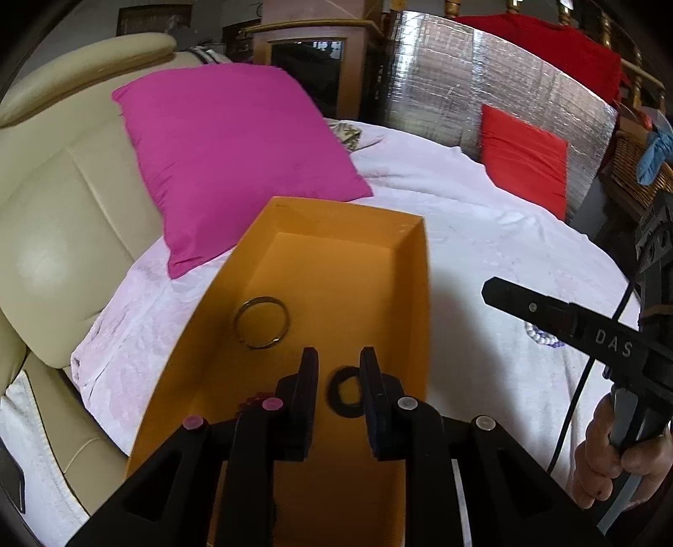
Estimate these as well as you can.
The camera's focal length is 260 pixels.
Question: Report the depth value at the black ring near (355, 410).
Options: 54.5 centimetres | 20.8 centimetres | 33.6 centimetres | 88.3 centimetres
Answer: 20.8 centimetres

